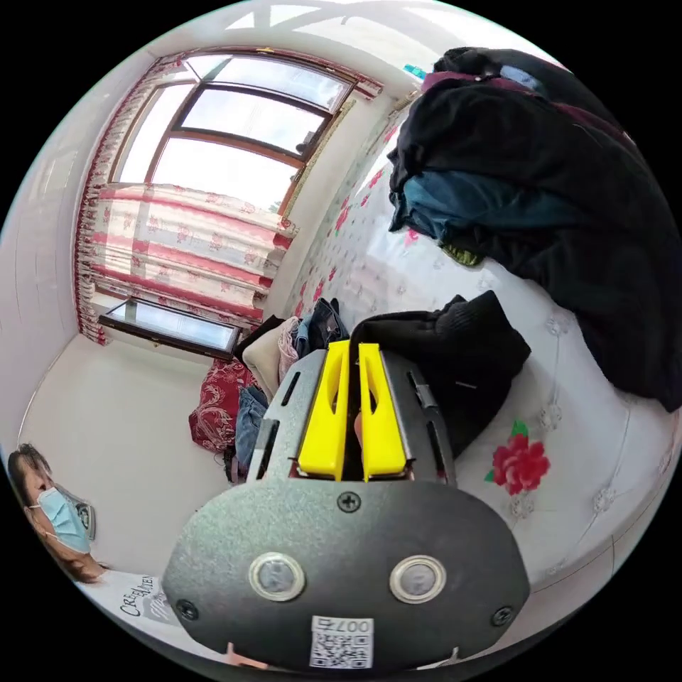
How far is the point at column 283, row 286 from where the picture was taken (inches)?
It's 80.2 in away.
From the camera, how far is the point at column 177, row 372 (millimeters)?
2047 mm.
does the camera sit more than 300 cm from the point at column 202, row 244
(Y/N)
N.
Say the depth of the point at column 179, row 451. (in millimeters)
Depth: 1360 mm.
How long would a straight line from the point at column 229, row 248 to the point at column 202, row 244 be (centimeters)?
Somewhere around 29.8 cm.
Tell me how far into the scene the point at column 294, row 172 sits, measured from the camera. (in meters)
It's roughly 1.571 m from the lens.
